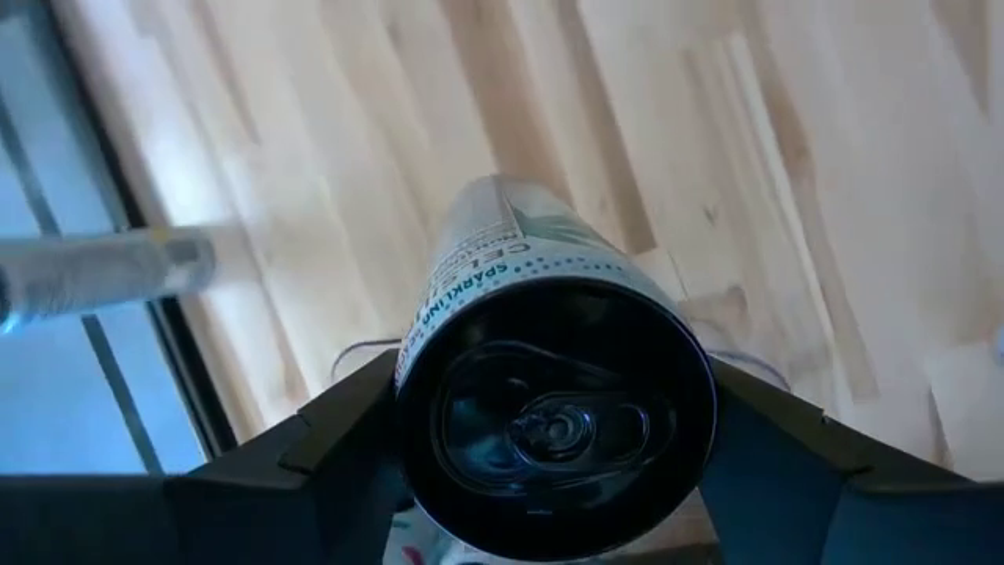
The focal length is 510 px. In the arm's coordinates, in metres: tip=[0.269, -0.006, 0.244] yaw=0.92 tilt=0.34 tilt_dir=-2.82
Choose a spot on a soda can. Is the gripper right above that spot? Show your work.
Soda can: at (549, 394)
Spot straight below the gripper: (552, 374)
Error right in the image ~ 0.005 m
Error up in the image ~ 0.006 m, ignoring height (the point only appears below the landing spot because of the viewpoint)
Image right, in the arm's axes = (cos(yaw), sin(yaw)) = (cos(0.92), sin(0.92)) = (0.606, 0.796)
Image up, in the arm's axes = (-sin(yaw), cos(yaw)) = (-0.796, 0.606)
Move = error right * image right + error up * image up = 0.005 * (0.606, 0.796) + 0.006 * (-0.796, 0.606) = (-0.002, 0.008) m
Target = tip + move = (0.269, -0.006) + (-0.002, 0.008) = (0.267, 0.002) m
Distance to move = sqrt((-0.002)**2 + 0.008**2) = 0.008 m
Lined up (within 0.02 m)? 0.008 < 0.02, so yes
